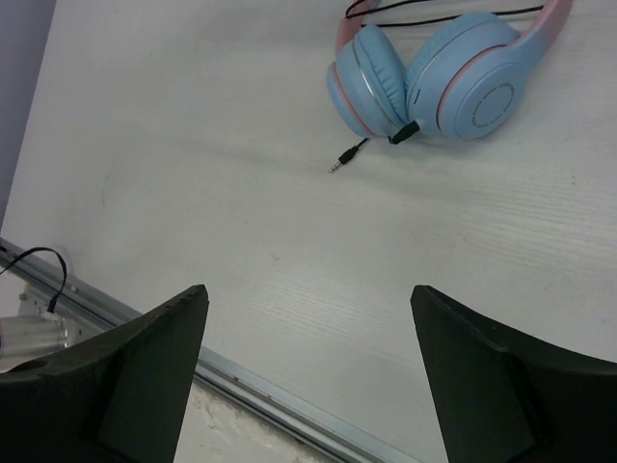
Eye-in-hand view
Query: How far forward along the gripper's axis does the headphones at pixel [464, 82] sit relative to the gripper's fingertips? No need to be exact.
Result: 15 centimetres forward.
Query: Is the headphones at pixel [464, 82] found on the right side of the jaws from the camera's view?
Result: Yes
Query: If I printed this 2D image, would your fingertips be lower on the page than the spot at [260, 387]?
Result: No.
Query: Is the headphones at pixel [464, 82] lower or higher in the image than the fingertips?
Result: Higher.
